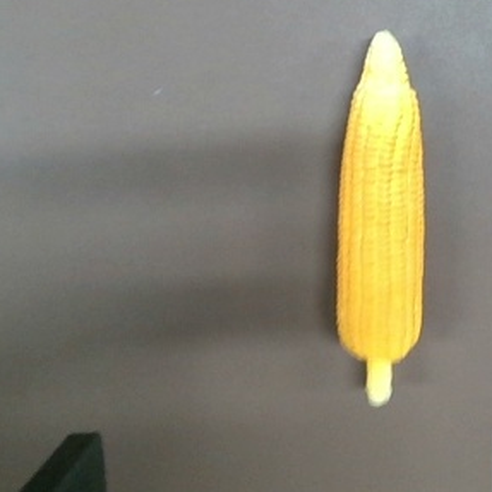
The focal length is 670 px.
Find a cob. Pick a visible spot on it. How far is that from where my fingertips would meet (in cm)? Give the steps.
Where the fingertips would meet: pixel (301, 438), depth ≈ 16.4 cm
Cob: pixel (381, 210), depth ≈ 35.0 cm
Forward = object depth - fingertip depth = 35.0 - 16.4 = 18.6 cm
Right of the fingertips ≈ 3.0 cm
Down from the fingertips ≈ -5.3 cm
Distance = sqrt(forward^2 + right^2 + down^2) = sqrt(18.6^2 + 3.0^2 + (-5.3)^2) = 19.6 cm
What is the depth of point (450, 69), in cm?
37.8
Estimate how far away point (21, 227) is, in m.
0.399
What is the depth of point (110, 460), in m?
0.423
